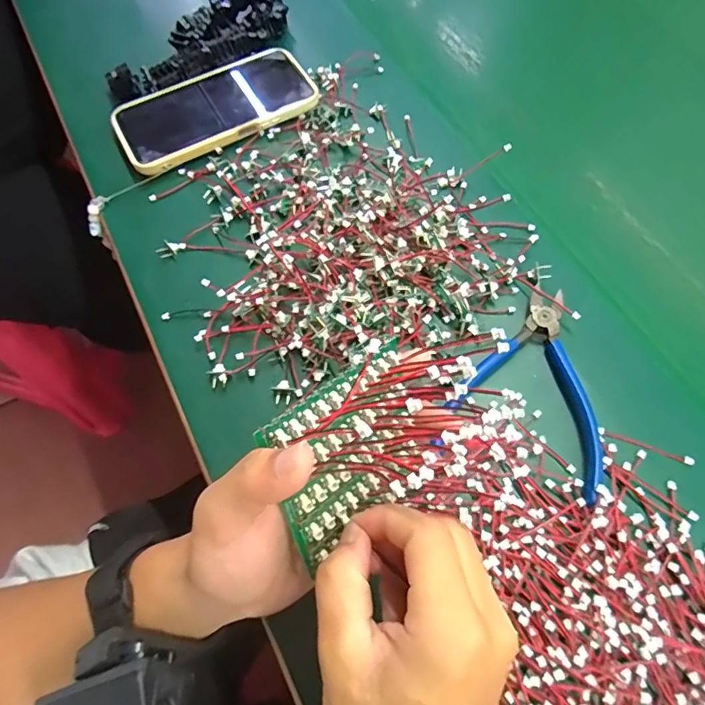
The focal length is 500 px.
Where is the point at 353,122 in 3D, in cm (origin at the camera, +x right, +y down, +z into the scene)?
(0.1, -19.9, 43.5)

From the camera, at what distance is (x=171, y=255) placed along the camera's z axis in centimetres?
38.1

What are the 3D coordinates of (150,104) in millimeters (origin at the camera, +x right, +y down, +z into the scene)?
(-176, -216, 437)

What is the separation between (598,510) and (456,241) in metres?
0.204

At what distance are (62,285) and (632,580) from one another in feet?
2.097

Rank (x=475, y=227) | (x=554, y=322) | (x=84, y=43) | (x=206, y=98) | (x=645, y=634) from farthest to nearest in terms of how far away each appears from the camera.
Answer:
(x=84, y=43)
(x=206, y=98)
(x=475, y=227)
(x=554, y=322)
(x=645, y=634)

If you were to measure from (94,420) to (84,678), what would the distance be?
37.07 inches

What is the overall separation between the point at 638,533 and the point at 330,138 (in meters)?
0.365

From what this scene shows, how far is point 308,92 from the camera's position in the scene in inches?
17.30

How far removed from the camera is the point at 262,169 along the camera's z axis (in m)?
0.413

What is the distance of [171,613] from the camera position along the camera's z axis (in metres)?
0.239

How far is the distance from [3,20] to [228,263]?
464mm

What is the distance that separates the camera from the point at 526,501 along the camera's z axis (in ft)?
0.978

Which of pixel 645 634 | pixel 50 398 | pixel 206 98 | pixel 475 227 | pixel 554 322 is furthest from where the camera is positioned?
pixel 50 398

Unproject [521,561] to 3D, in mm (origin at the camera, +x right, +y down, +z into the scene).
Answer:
(95, 118, 283)

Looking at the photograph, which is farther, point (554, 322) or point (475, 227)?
point (475, 227)

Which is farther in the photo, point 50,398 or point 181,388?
point 50,398

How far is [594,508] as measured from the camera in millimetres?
293

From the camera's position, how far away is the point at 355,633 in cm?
19.6

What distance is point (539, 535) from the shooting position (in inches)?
11.29

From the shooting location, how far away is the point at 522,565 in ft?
0.928

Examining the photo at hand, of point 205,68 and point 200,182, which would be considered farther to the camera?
point 205,68

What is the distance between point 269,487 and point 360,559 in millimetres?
61
